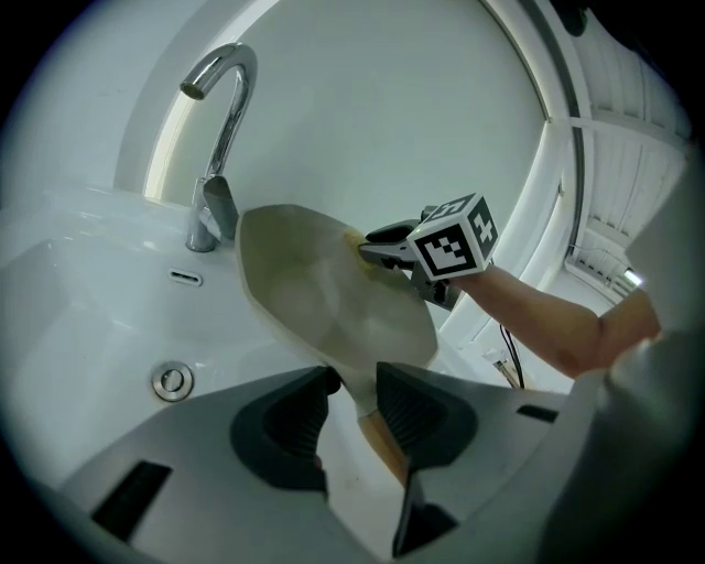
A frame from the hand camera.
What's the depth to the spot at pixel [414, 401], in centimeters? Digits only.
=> 6.2
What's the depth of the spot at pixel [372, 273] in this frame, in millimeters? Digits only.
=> 308
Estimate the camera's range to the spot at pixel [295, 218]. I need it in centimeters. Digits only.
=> 26.1
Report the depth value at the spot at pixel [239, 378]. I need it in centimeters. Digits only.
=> 20.5
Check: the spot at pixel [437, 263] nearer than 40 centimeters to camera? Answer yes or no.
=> Yes
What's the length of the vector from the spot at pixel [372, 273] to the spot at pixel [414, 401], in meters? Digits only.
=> 0.256
